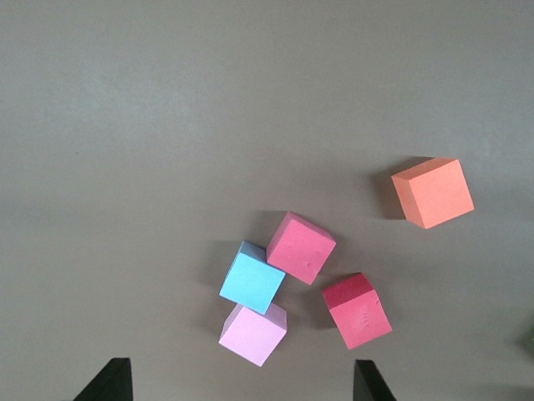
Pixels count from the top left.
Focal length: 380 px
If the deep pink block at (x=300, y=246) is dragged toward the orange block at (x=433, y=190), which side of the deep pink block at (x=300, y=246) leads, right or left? right
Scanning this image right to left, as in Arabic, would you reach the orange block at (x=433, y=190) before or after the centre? before
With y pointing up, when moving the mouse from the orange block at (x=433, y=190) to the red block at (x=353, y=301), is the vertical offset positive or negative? negative
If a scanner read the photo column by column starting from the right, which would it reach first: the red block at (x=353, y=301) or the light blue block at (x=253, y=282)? the red block
